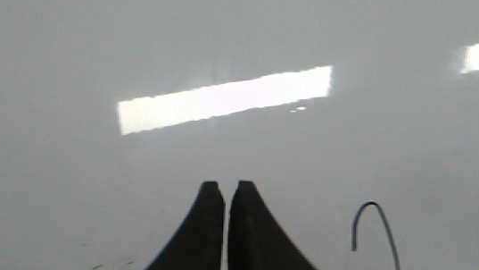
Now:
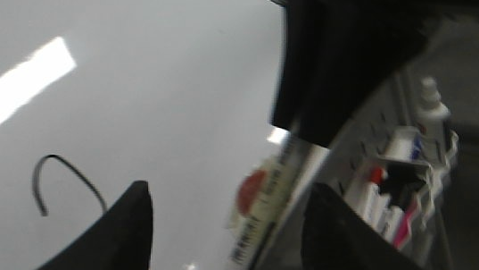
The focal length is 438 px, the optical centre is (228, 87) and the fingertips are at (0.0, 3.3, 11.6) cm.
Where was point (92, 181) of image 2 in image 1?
[395, 247]
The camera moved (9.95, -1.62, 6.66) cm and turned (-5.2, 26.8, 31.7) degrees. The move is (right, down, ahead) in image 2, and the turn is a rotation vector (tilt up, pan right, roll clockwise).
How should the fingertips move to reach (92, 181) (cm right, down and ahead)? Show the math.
Same point in image 1: (395, 247)
Lens distortion: small
With the camera's turn undone = (395, 247) rotated by (5.2, -26.8, -31.7) degrees = (232, 146)
Parallax in x = 232 - 92 = 140 px
Pixels from centre = 232 - 228 = 4 px
Depth = (focal length * move right - pixels from centre * move ahead) / parallax = (438 * 9.95 - 4 * 6.66) / 140 = (4358.1 - 26.64) / 140 = 4331.46 / 140 = 30.9 cm
Right of the camera = (x - centre x) * depth / focal length = (92 - 228) * 30.9 / 438 = -9.6 cm
Down from the camera = (y - centre y) * depth / focal length = (181 - 87) * 30.9 / 438 = 6.6 cm
Offset = (right, down, depth) - fingertips = (-9.6, 6.6, 30.9) - (0.0, 3.3, 11.6) = (-9.6, 3.3, 19.3) cm
Between the fingers? no
